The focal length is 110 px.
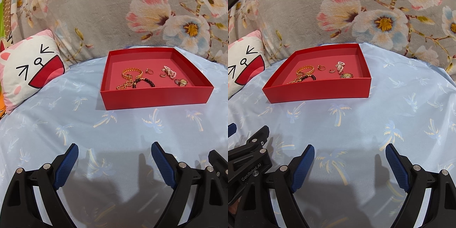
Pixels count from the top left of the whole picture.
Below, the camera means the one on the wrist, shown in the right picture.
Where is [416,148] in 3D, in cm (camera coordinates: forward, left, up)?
(12.9, -11.1, -5.1)

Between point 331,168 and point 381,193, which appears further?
point 331,168

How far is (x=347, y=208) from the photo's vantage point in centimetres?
8.5

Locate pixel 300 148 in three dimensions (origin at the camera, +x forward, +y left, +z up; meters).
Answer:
(0.145, 0.062, -0.050)

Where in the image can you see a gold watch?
(346, 75)

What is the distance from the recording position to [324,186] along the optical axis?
0.107m

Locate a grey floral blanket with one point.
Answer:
(384,26)

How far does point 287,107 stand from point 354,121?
0.148 metres

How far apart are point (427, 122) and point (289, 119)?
263mm

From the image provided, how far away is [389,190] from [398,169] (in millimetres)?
52

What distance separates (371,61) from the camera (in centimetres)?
31.0

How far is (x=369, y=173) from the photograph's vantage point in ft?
0.377

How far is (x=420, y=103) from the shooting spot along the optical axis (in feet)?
0.646

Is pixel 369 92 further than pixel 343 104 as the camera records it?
Yes

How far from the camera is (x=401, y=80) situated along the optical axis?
25.5cm

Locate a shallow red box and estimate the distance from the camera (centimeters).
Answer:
(321, 93), 21.2 centimeters

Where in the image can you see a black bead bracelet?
(310, 77)

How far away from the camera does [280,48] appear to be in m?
0.428

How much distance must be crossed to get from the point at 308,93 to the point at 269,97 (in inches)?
4.15

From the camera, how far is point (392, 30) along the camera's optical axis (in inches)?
11.07

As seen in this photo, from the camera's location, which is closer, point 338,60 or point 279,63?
point 338,60
